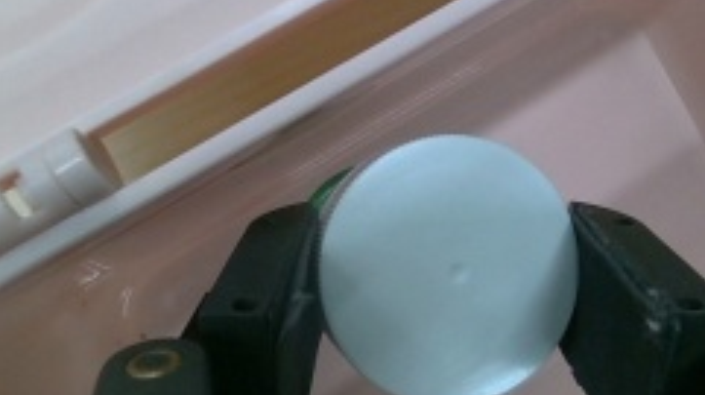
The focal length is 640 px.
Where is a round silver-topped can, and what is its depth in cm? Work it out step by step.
Location: (449, 270)
Endpoints: (320, 272), (577, 272)
Span in the image = 577 − 320 = 257 px
True span ≈ 3.8 cm
Distance from the camera = focal length × true span ÷ span in the image = 640 × 3.8 ÷ 257 = 9.5 cm
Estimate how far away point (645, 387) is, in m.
0.08
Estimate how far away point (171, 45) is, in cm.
9.4
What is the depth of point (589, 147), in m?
0.23
